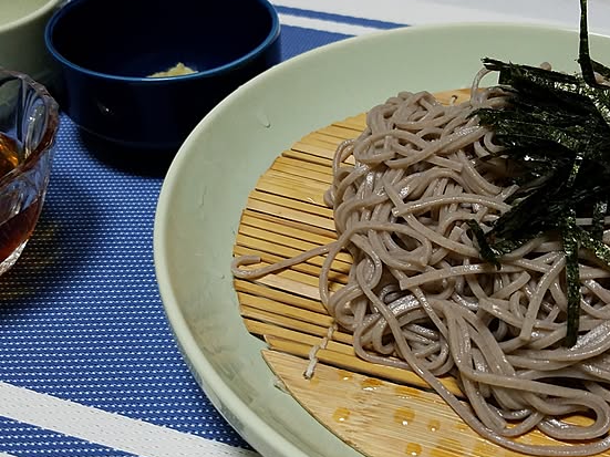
Question: Say whether the spot at 601,446 is located less than 500 millimeters from the camera that shot this. Answer yes or no.
Answer: Yes

Question: Say whether the spot at 434,168 is located less than 610 millimeters from the camera that shot this. Answer yes or no.
Answer: Yes

Question: Say whether the navy blue bowl @ 154,44 is located less than 680 millimeters from the camera that shot this. Answer yes or no.
Answer: Yes

Question: Say whether the spot at 305,113 is located less than 170 millimeters from the camera that shot this. Answer yes or no.
Answer: No

Question: Say whether the dried seaweed garnish is located less than 200 millimeters from the camera that shot this. Answer yes or no.
Answer: No

Question: Say whether the spot at 590,323 is located less than 150 millimeters from the camera that shot this. Answer yes or no.
Answer: No

